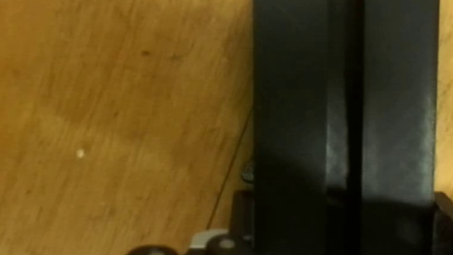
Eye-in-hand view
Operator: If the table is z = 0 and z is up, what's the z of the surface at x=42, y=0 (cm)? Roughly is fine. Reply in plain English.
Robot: It's 0 centimeters up.
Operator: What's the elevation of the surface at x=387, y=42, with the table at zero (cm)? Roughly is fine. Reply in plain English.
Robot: It's 2 centimeters up.
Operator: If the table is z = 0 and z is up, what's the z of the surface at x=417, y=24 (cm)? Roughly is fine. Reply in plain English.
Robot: Its height is 2 centimeters.
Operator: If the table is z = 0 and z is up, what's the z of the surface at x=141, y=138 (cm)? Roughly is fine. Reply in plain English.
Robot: It's 0 centimeters up.
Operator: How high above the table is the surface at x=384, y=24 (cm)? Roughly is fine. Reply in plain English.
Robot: Its height is 2 centimeters.
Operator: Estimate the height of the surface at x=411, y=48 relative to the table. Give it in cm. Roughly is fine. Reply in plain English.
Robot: It's 2 centimeters up.
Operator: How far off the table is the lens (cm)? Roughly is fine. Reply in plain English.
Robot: It's 17 centimeters up.
